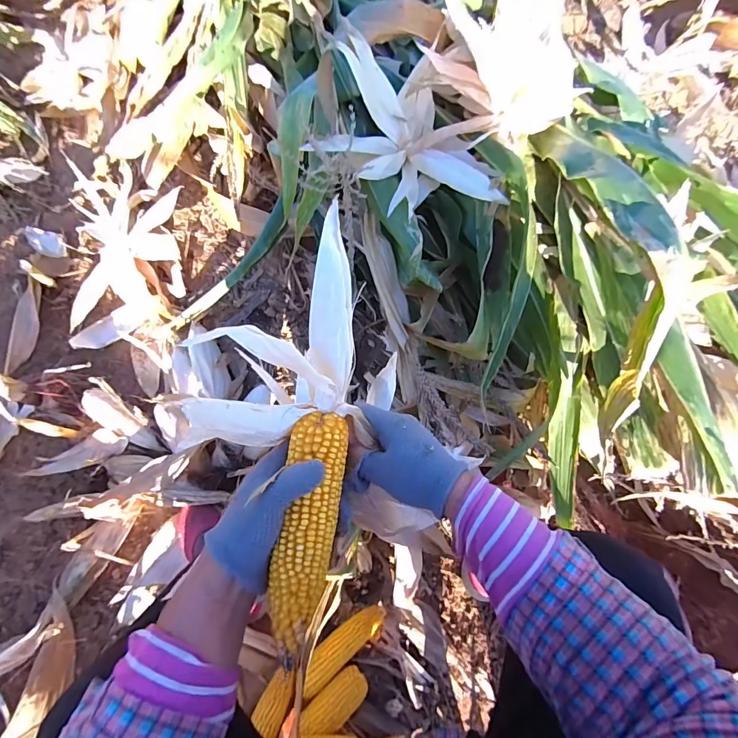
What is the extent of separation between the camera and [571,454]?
0.661 metres

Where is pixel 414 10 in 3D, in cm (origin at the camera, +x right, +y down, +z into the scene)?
(7.5, -59.8, 66.1)

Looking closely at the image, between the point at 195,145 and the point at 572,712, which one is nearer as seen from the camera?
the point at 572,712

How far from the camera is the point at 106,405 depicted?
2.650 feet

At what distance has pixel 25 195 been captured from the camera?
1.033 m

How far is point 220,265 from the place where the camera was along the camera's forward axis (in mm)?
983

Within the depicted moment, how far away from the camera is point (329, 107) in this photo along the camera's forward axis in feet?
2.217

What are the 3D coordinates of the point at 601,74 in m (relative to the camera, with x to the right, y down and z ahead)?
(0.485, -0.615, 0.829)

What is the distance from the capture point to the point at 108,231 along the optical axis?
2.876 ft

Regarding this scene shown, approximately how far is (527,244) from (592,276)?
0.156m

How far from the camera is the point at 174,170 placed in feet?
3.391

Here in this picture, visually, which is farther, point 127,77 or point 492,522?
point 127,77

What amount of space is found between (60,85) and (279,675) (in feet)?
5.593

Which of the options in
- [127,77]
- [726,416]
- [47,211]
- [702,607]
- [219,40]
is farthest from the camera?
[127,77]

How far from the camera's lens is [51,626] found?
2.179 feet

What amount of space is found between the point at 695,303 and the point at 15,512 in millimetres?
1322

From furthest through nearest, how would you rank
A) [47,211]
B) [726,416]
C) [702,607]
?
[47,211] → [702,607] → [726,416]

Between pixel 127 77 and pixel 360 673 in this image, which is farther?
pixel 127 77

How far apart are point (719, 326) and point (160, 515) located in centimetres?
110.3

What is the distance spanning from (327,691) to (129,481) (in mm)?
515

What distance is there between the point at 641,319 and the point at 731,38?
1526 millimetres

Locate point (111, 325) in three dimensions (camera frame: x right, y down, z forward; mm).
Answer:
(-602, -103, 928)

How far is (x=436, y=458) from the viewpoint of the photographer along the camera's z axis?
34.6 centimetres
